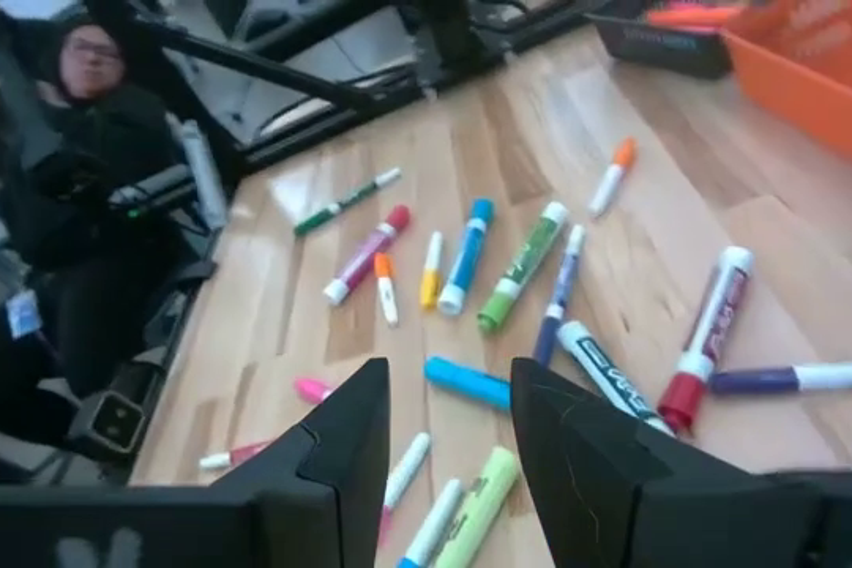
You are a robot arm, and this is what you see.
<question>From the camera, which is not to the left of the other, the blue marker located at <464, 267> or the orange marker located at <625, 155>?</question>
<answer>the orange marker</answer>
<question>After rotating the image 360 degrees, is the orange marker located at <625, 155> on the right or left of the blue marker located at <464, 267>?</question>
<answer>right</answer>
